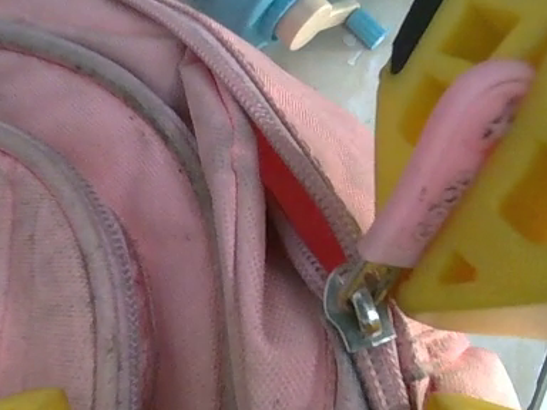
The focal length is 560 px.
What depth would a depth sensor at the camera report for the spot at pixel [308, 123] (centimetres)?
11.1 cm
Now find how far the spot at pixel [308, 123] is from the spot at pixel [368, 46]. Report lengths in centimetres.
18.3 cm
I'd like the distance from the camera to the spot at pixel [140, 306]. Report lengths in centimetres.
10.1 cm
Please tell me whether the spot at pixel [415, 262] or the spot at pixel [282, 77] is farther from the camera.
the spot at pixel [282, 77]
Looking at this photo, would you say the spot at pixel [249, 100] is nearer to the camera than the spot at pixel [368, 46]?
yes
What is the depth value of the spot at pixel [365, 19] (centimetres)?
27.7 cm
Give an estimate of the distance between the spot at pixel [140, 306] and the spot at pixel [249, 100]. Report lengths in centimetres.
4.4 cm
Please estimate how far the spot at pixel [282, 77] lies from the spot at pixel [415, 262]. Report lengths in centimetres.
5.4 cm
